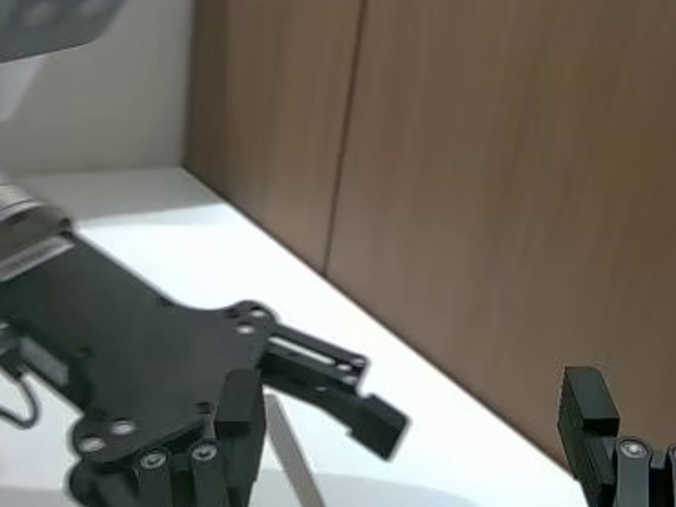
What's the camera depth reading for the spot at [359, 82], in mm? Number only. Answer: 679
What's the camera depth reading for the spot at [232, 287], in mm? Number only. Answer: 679
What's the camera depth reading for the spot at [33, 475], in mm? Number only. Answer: 436
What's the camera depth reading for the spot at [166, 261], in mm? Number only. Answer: 707
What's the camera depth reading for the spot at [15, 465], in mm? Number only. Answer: 440
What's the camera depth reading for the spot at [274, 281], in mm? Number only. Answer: 700
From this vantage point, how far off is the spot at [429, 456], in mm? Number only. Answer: 503
